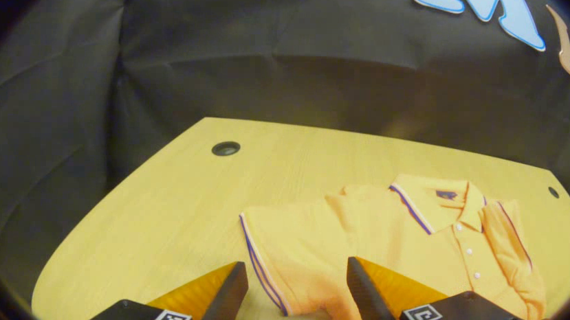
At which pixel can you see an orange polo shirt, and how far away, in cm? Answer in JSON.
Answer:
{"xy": [403, 236], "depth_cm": 24.0}

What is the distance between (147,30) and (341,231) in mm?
804

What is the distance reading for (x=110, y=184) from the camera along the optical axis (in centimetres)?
66.5

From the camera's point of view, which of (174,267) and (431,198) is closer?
(174,267)

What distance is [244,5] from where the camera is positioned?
39.5 centimetres

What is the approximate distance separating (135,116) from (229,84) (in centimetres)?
43.2

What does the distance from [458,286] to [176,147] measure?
1.797 ft

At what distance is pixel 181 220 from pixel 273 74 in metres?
0.394

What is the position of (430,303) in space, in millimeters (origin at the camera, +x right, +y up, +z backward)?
(68, -77, -65)

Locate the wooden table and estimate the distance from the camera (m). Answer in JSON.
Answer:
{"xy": [163, 209], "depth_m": 0.272}

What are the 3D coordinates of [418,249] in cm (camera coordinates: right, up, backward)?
(16.6, -12.7, -21.6)

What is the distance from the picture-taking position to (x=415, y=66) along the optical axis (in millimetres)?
374

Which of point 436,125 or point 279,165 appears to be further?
point 436,125

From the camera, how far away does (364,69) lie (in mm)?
414

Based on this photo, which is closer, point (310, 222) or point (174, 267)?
point (174, 267)

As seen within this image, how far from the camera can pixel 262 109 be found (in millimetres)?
529

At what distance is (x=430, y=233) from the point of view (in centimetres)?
23.4

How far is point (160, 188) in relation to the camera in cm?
31.1

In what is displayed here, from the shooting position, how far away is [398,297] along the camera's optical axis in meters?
0.079
